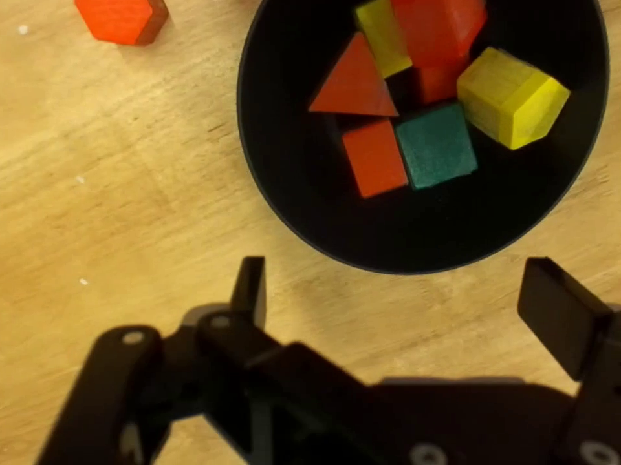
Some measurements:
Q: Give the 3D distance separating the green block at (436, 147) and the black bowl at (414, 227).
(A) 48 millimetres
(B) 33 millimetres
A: A
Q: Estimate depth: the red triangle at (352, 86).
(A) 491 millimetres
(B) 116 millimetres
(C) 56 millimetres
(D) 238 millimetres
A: D
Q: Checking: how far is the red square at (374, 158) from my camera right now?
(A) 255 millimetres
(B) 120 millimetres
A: A
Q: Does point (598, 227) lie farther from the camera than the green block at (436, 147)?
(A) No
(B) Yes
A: B
